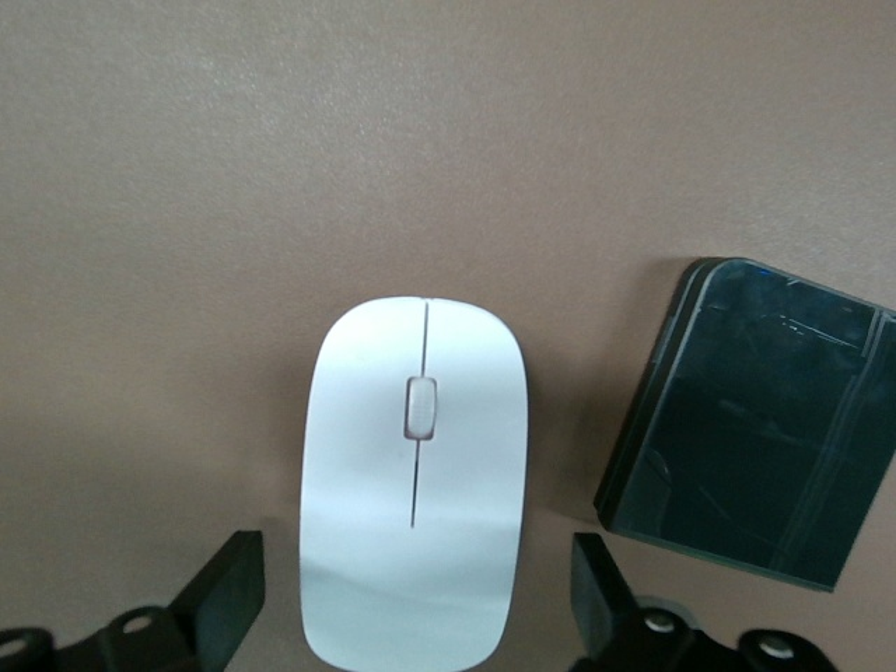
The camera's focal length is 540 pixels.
> Is the gripper's horizontal pixel coordinate smaller or larger than the phone located at (756, 422)'s, when x is measured from the right edge of the camera image?
larger
> In a horizontally flipped copy of this image, which side of the mouse located at (416, 483) would the phone located at (756, 422) be on, left or right?
left
